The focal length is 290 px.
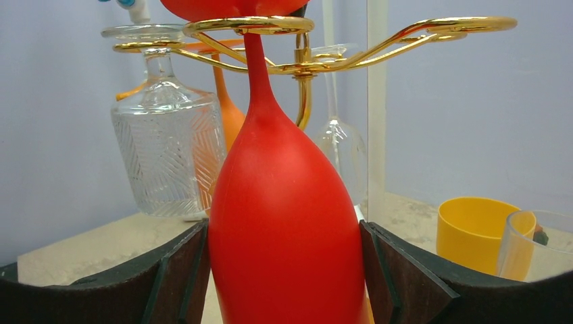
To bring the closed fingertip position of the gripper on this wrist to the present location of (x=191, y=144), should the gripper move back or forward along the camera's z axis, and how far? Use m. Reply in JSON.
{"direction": "forward", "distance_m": 0.034}

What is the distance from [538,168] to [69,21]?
3.014 ft

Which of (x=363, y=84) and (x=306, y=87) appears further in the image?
(x=363, y=84)

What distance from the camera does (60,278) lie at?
49.9 cm

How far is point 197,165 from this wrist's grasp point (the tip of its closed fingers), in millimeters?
75

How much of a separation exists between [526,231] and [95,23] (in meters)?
0.781

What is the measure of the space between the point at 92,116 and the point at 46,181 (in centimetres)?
16.2

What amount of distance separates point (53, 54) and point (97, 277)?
0.696 metres

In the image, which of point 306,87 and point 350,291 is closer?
point 350,291

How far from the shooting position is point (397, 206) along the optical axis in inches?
25.85

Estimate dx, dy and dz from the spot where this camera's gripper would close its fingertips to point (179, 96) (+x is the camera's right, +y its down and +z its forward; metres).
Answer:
(-0.068, -0.069, 0.032)

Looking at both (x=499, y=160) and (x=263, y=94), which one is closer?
(x=263, y=94)

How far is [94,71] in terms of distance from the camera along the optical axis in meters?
0.620

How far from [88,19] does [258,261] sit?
2.358 feet

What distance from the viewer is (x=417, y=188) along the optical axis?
674mm

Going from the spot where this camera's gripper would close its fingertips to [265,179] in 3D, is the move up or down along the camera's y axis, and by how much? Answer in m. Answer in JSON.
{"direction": "up", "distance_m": 0.021}

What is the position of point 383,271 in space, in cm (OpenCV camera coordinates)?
(3.3, 3.8, 10.5)

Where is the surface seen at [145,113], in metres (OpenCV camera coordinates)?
(-0.086, -0.031, 0.171)

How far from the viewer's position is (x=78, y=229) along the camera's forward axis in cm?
66.0

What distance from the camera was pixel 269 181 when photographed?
108mm

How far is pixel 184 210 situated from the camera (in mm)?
192

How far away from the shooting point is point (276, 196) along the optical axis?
0.107m

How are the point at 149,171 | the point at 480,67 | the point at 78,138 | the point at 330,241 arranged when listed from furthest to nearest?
the point at 78,138 → the point at 480,67 → the point at 149,171 → the point at 330,241

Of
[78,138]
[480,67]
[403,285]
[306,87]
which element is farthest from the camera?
[78,138]

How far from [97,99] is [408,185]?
726 mm

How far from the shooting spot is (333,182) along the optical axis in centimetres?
12.1

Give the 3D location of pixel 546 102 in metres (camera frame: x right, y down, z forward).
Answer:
(0.415, -0.103, 0.472)
